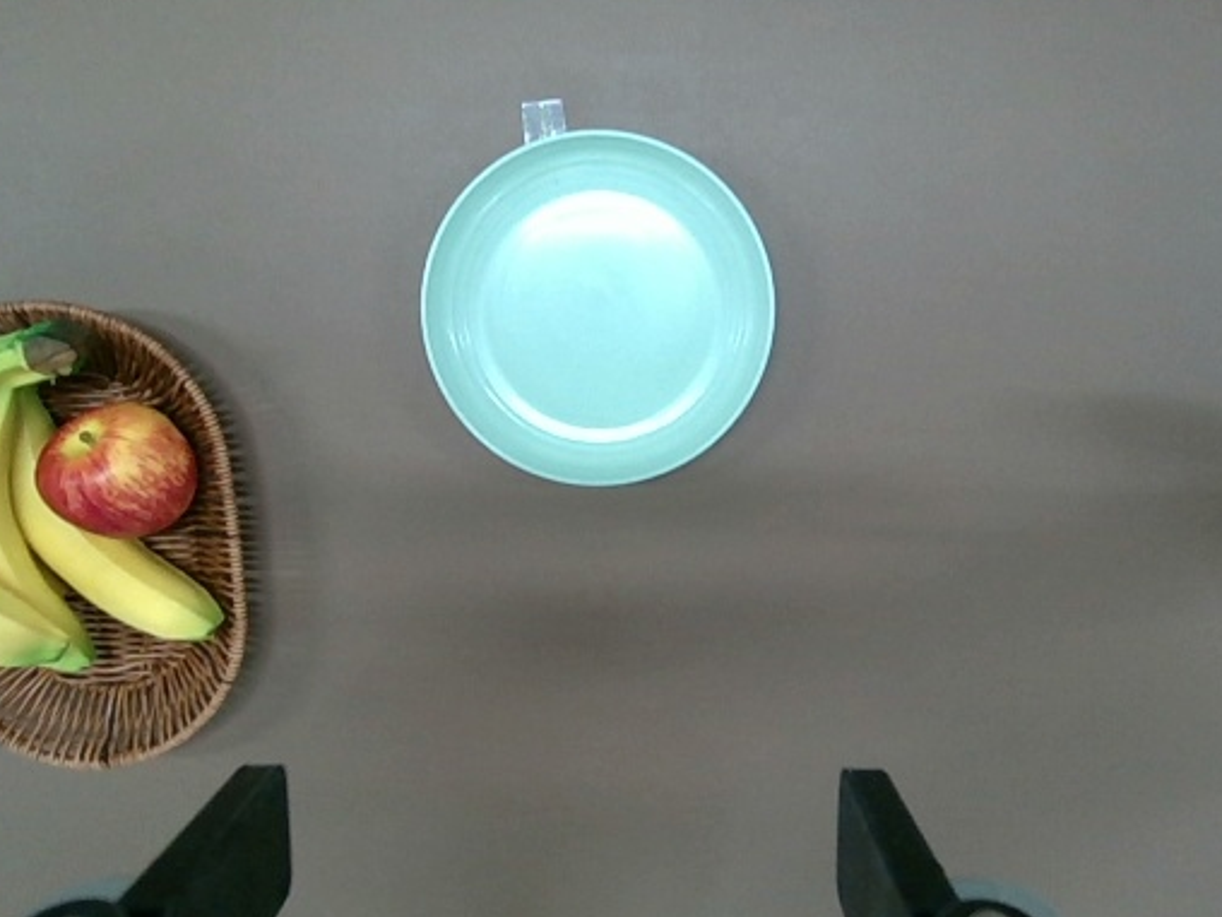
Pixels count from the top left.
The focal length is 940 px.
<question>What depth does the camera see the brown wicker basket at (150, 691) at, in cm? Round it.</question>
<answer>57 cm from the camera.</answer>
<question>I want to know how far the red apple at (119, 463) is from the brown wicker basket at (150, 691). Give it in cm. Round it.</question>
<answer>Close to 17 cm.</answer>
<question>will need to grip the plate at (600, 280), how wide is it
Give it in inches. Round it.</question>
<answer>About 8 in, judging by the image.</answer>
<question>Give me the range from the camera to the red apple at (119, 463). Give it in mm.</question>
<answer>Around 494 mm.</answer>
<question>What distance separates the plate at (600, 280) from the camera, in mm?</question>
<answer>538 mm, roughly.</answer>
